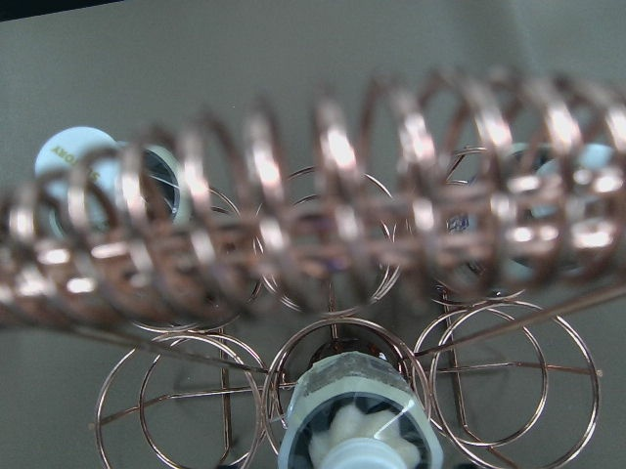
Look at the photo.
Which one is more distant from the lens: the spot at (64, 454) or the spot at (261, 65)?
a) the spot at (64, 454)
b) the spot at (261, 65)
Answer: b)
Which one is more distant from the lens: the spot at (392, 140) or the spot at (311, 402)?
a) the spot at (392, 140)
b) the spot at (311, 402)
Answer: a)
Which one is more distant from the lens: the spot at (608, 26) or the spot at (500, 191)?
a) the spot at (500, 191)
b) the spot at (608, 26)
Answer: b)
Need depth of the spot at (280, 108) from the camera.
a) 39.3 cm
b) 18.8 cm
Answer: a)
